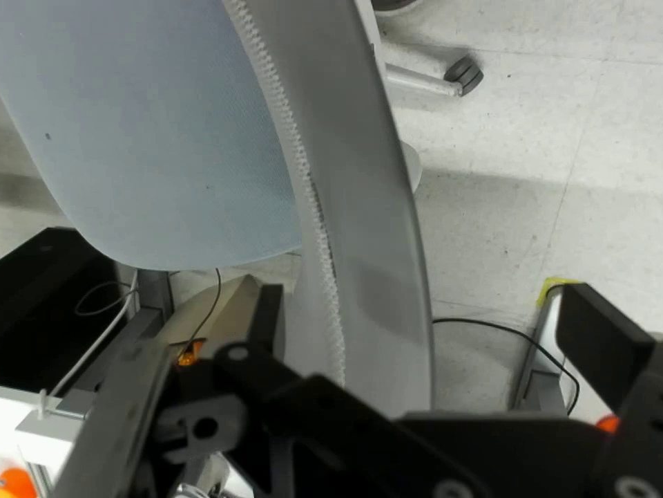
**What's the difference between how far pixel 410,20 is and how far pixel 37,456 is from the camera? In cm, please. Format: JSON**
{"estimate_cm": 16.8}

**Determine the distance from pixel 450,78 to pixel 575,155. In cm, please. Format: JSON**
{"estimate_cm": 31.6}

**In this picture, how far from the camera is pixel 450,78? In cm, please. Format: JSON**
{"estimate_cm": 100.4}

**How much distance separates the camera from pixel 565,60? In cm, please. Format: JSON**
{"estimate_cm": 98.2}

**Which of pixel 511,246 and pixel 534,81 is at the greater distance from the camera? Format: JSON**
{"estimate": "pixel 511,246"}

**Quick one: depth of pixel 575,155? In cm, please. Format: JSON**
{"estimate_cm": 106.1}

